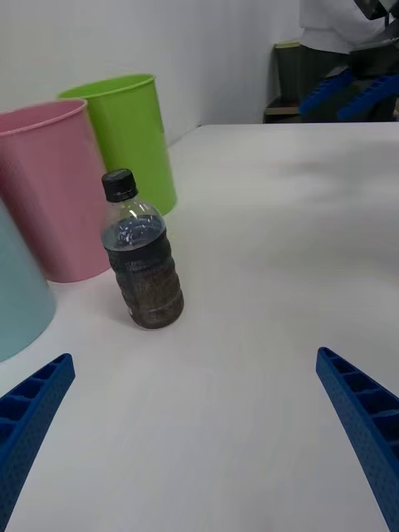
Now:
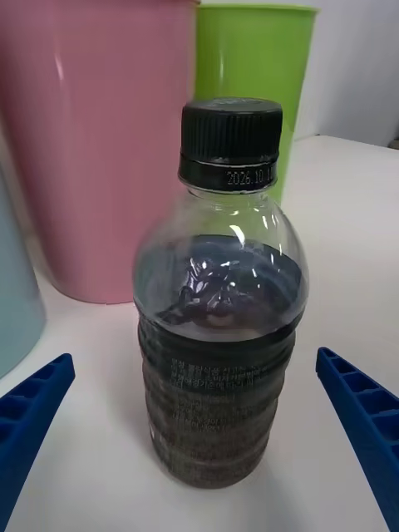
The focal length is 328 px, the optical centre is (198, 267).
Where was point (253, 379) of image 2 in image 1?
[155, 261]
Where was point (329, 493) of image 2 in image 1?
[212, 310]
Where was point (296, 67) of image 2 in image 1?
[152, 113]
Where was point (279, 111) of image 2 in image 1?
[130, 173]
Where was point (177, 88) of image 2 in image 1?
[90, 152]
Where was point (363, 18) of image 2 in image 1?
[203, 34]
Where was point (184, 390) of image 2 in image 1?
[133, 274]
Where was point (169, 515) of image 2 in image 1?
[148, 339]
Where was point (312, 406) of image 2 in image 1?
[204, 284]
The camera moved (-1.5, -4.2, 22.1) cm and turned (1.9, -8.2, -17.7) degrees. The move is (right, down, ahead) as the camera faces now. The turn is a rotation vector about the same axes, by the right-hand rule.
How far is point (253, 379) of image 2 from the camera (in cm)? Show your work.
Match in image 1: (155, 261)
Lens distortion: small
Without the rotation = (155, 261) rotated by (-1.9, 8.2, 17.7) degrees = (204, 266)
Disparity in y = 266 - 379 = -113 px
Pixels from centre = 266 - 267 = -1 px
Depth = (focal length · move down - pixels from centre · move ahead) / disparity = (328 · (-4.2) - (-1) · 22.1) / (-113) = (-1377.6 - (-22.1)) / (-113) = -1355.5 / (-113) = 12.0 cm
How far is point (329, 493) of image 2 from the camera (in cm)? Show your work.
Match in image 1: (212, 310)
Lens distortion: small
Without the rotation = (212, 310) rotated by (-1.9, 8.2, 17.7) degrees = (243, 331)
Disparity in y = 331 - 493 = -162 px
Pixels from centre = 331 - 267 = 64 px
Depth = (focal length · move down - pixels from centre · move ahead) / disparity = (328 · (-4.2) - 64 · 22.1) / (-162) = (-1377.6 - 1414.4) / (-162) = -2792 / (-162) = 17.2 cm
